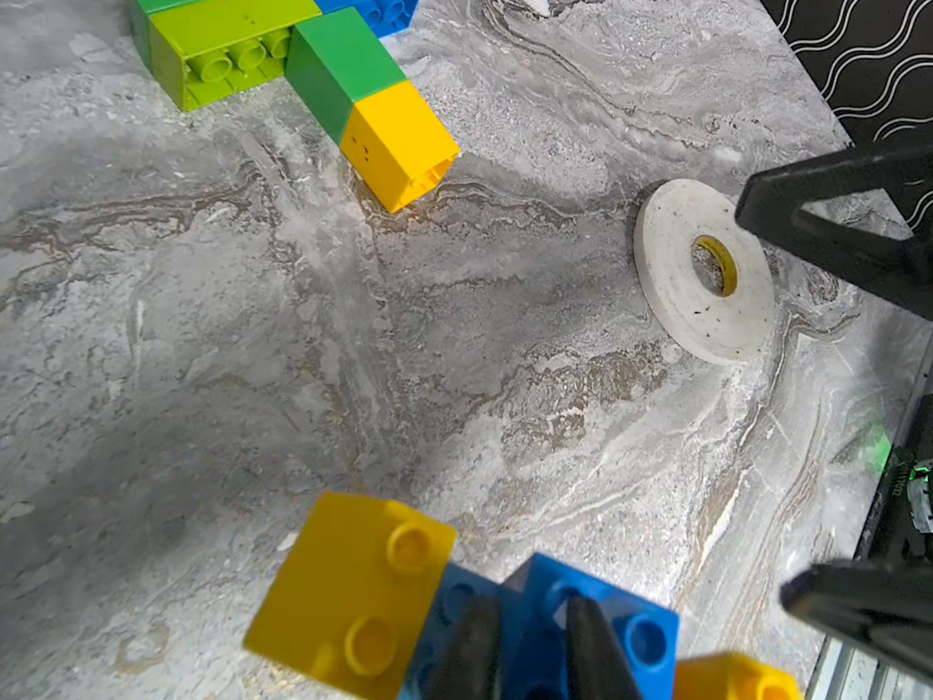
- Where is the yellow lego brick at 337,625 vertically in the frame compared to the white tape roll at 721,324, up or down?
= down
- Moving the yellow lego brick at 337,625 toward the white tape roll at 721,324: is that a move to the left or to the right in this view?
= right
- If the gripper picked up the white tape roll at 721,324, would it bring it closer to the camera or farther from the camera to place it at the yellow lego brick at 337,625?
= closer
- Is the 2.4 in opening of the gripper wide enough for the yellow lego brick at 337,625? Yes or no?
= Yes
